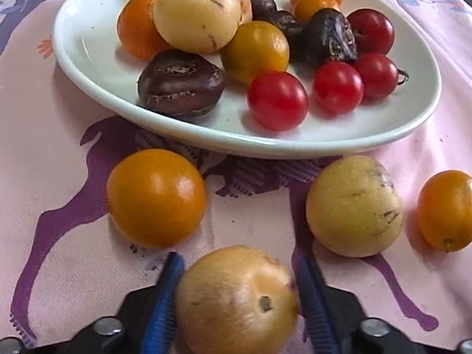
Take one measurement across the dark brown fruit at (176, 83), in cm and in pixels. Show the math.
True size ≈ 3.9 cm
Edges: (141, 74), (221, 96)
Apparent size = √((221 - 141)² + (96 - 74)²) = 83 px
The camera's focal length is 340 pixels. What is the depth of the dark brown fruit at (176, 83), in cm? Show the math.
Depth = focal length × true size / apparent size = 340 × 3.9 / 83 = 16.0 cm
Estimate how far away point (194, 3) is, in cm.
13.8
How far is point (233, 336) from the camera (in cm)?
8.6
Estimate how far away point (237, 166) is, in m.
0.162
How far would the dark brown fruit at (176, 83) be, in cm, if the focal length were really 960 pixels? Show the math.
Depth = focal length × true size / apparent size = 960 × 3.9 / 83 = 45.1 cm
